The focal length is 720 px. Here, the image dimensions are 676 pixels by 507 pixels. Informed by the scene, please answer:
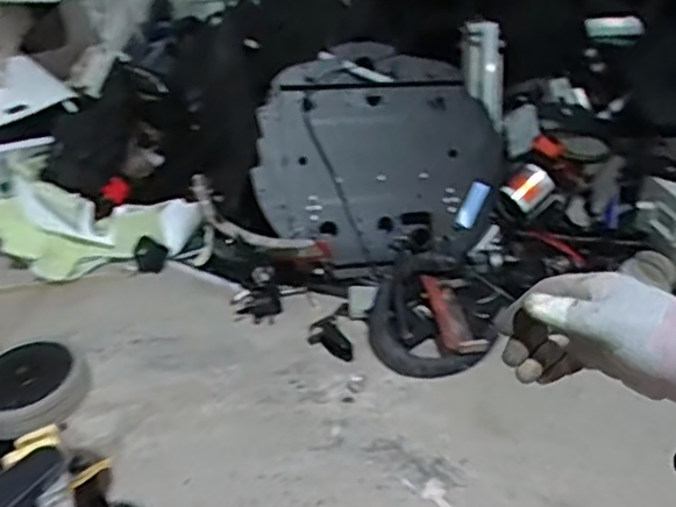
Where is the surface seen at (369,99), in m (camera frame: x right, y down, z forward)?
(0.063, -0.309, 1.438)

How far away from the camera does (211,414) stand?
1288mm

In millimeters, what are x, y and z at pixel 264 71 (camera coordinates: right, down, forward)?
(-160, -396, 1563)

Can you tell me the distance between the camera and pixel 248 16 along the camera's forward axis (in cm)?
161.7

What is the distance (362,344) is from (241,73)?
61.8 centimetres

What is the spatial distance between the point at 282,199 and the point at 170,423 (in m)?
0.480

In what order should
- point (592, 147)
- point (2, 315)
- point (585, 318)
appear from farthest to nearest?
1. point (2, 315)
2. point (592, 147)
3. point (585, 318)

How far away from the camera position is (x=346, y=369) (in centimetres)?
134.7

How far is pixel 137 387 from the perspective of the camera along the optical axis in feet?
4.465

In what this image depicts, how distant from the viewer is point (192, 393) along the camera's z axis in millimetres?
1320

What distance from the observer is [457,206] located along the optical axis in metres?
1.431

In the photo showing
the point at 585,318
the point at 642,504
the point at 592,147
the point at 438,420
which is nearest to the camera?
the point at 585,318

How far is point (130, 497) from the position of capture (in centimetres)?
117.0

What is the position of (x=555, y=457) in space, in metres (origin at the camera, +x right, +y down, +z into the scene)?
(0.355, 0.333, 1.170)

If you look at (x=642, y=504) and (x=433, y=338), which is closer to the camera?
(x=642, y=504)

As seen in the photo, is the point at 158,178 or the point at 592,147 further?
the point at 158,178

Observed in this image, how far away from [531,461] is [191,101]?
1106 mm

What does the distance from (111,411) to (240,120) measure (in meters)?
0.637

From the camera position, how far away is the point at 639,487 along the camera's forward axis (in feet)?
3.541

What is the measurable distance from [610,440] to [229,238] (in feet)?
2.628

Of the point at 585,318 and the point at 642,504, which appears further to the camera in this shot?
the point at 642,504

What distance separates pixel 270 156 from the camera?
143.1 centimetres

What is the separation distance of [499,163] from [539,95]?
14.9cm
